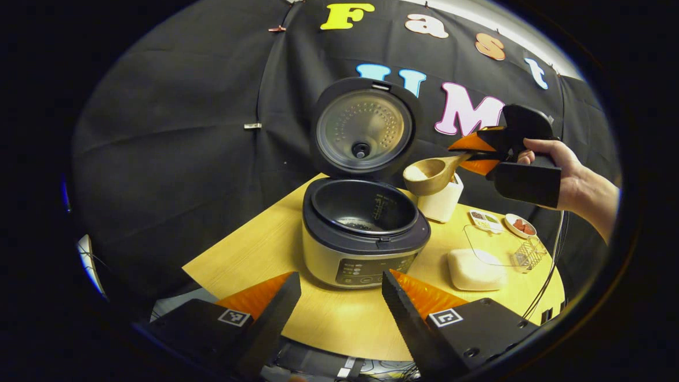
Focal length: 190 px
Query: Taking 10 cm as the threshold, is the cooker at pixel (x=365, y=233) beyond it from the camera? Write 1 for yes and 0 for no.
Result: 1
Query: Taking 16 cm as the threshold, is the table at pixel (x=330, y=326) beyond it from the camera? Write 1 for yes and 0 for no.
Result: 1
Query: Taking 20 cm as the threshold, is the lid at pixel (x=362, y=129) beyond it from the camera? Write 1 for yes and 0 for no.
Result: 1
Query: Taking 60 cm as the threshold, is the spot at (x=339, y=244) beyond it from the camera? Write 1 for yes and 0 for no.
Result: 0
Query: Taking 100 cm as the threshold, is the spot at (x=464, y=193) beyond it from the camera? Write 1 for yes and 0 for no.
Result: 0
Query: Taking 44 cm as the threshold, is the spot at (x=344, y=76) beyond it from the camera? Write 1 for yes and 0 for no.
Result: 1
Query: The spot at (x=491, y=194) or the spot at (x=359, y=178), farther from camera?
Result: The spot at (x=491, y=194)
